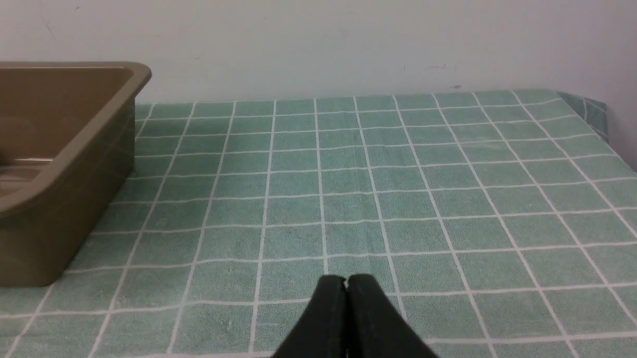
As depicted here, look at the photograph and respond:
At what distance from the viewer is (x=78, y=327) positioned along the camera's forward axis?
31.1 centimetres

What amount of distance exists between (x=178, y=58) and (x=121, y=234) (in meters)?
0.252

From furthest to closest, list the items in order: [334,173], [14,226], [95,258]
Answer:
[334,173], [95,258], [14,226]

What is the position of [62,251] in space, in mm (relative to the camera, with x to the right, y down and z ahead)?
(-184, 52, 346)

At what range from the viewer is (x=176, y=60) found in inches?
22.07

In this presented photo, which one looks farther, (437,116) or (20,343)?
(437,116)

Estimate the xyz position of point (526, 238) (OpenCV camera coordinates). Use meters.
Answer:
(0.160, 0.046, 0.361)

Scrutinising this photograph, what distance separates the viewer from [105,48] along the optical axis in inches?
21.68

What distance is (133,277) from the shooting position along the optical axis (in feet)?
1.135

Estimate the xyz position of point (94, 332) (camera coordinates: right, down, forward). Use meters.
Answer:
(-0.143, 0.099, 0.307)

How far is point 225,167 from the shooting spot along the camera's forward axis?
46.7cm

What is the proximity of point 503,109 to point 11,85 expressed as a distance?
50.3 cm

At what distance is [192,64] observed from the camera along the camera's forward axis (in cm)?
56.5

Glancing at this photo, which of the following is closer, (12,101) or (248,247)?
(248,247)

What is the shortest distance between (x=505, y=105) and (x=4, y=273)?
20.03 inches

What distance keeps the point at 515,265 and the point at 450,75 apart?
310 millimetres

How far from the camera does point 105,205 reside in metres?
0.412

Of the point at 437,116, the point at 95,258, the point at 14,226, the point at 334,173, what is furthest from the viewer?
the point at 437,116

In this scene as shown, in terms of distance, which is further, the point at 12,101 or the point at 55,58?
the point at 55,58

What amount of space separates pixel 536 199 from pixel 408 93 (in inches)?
9.52

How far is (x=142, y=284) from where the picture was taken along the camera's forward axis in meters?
0.340

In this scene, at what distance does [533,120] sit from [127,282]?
434mm

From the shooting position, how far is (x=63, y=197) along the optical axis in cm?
32.8
